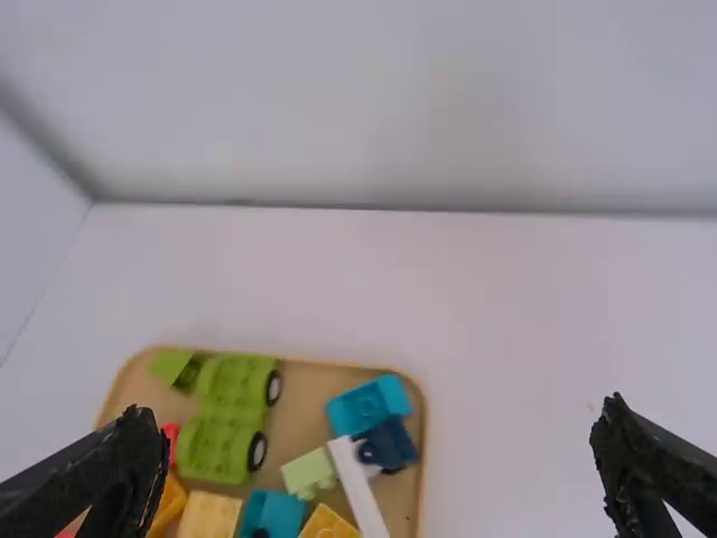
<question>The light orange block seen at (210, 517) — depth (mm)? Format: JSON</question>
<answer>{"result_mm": 299}</answer>
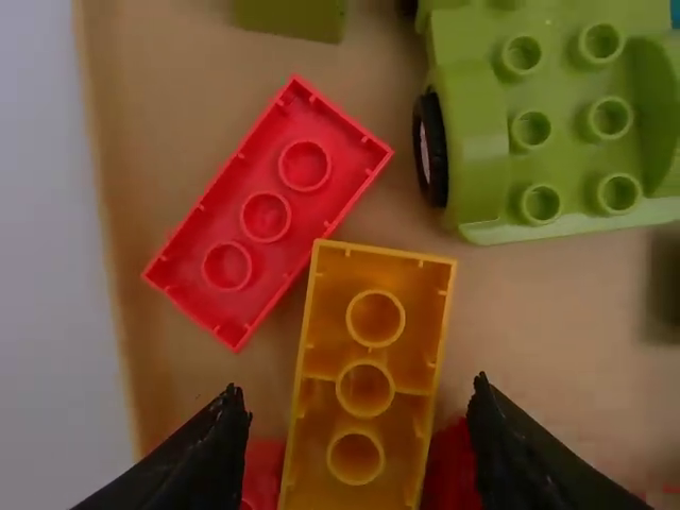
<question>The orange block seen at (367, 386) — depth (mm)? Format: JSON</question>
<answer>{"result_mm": 98}</answer>
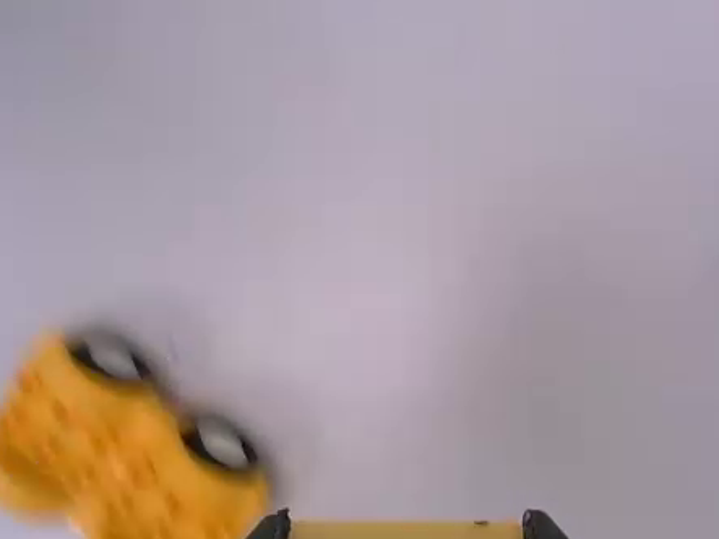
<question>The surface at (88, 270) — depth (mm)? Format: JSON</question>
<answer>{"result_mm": 230}</answer>
